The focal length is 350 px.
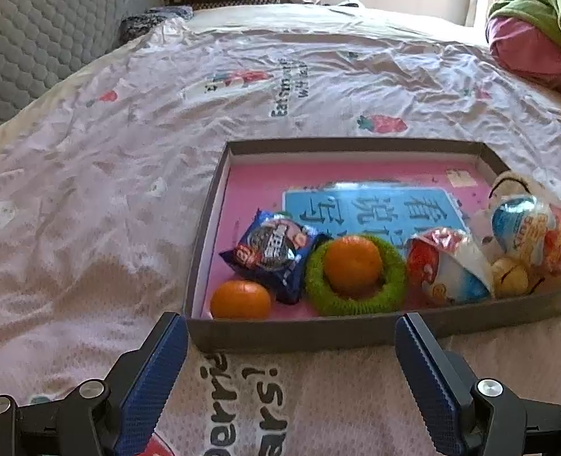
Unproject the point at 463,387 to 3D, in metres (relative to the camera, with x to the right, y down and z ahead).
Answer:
(0.046, 0.041, 0.073)

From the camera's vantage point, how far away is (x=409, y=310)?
0.21 m

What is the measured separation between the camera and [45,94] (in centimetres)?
64.0

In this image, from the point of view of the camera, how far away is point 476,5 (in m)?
2.14

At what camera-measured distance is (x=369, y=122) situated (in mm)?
460

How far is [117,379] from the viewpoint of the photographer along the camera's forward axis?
7.8 cm

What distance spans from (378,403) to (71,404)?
0.17 meters

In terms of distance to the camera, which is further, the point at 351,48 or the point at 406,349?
the point at 351,48

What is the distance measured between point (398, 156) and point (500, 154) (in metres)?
0.17

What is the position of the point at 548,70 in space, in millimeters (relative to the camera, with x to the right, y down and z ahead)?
(698, -415, 647)

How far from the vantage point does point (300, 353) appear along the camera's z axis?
0.21m

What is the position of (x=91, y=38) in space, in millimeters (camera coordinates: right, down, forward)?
(-609, -599, 879)

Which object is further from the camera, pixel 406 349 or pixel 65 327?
pixel 65 327

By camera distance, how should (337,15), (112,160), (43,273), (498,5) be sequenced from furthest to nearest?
(337,15)
(498,5)
(112,160)
(43,273)

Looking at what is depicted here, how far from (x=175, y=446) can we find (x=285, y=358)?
0.09 meters

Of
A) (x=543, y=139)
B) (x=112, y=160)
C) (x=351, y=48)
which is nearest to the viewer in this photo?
(x=112, y=160)

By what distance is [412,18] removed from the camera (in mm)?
1277

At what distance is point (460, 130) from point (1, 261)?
59.9 centimetres

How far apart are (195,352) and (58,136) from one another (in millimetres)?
423

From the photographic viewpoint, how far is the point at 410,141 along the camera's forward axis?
14.42 inches

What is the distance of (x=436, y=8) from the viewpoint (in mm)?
2300

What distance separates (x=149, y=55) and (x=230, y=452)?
791 mm

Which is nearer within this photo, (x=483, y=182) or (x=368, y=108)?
(x=483, y=182)
